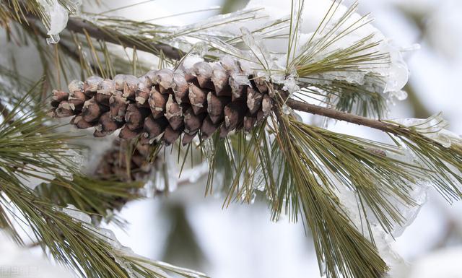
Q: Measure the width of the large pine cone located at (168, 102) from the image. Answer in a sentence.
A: The large pine cone located at (168, 102) has a width of 4.2 centimeters.
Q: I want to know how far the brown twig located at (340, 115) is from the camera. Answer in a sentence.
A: The brown twig located at (340, 115) lies at roughly 55.2 centimeters from the camera.
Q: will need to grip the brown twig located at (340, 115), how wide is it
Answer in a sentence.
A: The real-world width of the brown twig located at (340, 115) is close to 0.5 centimeters.
